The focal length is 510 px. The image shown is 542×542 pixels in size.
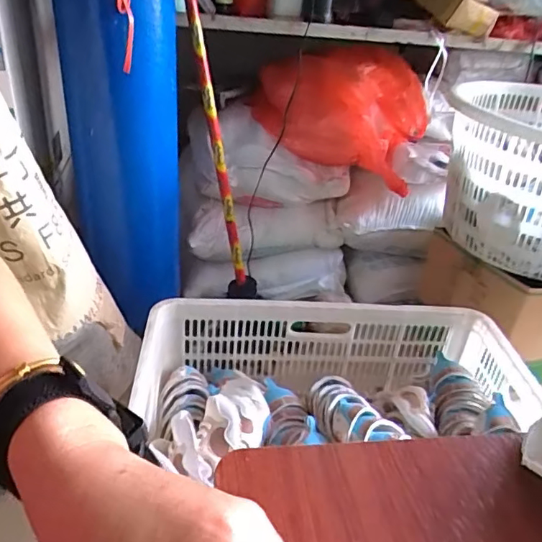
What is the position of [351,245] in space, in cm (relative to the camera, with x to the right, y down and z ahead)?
(22.3, -7.0, 141.1)

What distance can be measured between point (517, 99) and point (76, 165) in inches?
39.58

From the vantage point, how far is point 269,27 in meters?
1.15

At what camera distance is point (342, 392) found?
85.3 centimetres

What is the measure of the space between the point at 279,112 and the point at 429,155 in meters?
0.40

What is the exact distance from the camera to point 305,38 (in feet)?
3.87

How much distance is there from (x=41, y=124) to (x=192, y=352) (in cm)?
75.2

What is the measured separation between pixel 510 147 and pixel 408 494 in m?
0.72

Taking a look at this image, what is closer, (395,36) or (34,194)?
(34,194)

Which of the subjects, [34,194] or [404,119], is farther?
[404,119]

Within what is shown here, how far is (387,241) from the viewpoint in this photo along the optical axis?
4.618ft

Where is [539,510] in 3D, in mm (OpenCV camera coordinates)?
(186, 165, 354)

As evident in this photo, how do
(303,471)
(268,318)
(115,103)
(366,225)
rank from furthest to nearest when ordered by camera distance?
(366,225), (115,103), (268,318), (303,471)

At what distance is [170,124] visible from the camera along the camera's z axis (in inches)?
44.97

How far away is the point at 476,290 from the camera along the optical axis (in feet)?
3.63

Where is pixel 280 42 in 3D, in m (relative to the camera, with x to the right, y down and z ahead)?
(0.023, -0.546, 1.218)

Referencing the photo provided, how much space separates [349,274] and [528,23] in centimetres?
75.9

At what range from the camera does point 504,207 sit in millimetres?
955

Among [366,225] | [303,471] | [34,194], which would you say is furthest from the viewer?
[366,225]

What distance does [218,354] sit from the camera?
37.96 inches

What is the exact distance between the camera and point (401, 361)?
991 millimetres

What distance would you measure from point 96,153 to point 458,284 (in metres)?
0.88

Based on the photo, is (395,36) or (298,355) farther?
(395,36)
